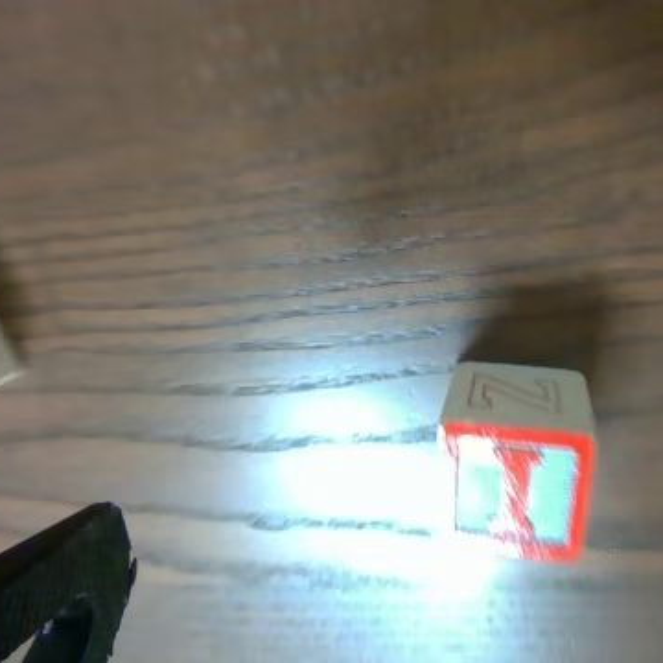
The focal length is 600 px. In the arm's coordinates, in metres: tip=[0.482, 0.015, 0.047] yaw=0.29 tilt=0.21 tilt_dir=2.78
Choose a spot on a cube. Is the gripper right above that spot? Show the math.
Cube: pixel (516, 431)
Going straight down, the gripper lands at: (430, 473)
Gap right in the picture ≈ 0.016 m
Gap up in the picture ≈ 0.010 m
Picture right, in the arm's axes = (cos(yaw), sin(yaw)) = (cos(0.29), sin(0.29)) = (0.958, 0.286)
Picture up, in the arm's axes = (-sin(yaw), cos(yaw)) = (-0.286, 0.958)
Move = gap right * picture right + gap up * picture up = 0.016 * (0.958, 0.286) + 0.010 * (-0.286, 0.958) = (0.012, 0.014) m
Goal = tip + move = (0.482, 0.015) + (0.012, 0.014) = (0.494, 0.029) m
Length of the move = sqrt(0.012^2 + 0.014^2) = 0.018 m
Lined up (within 0.02 m)? 0.018 < 0.02, so yes
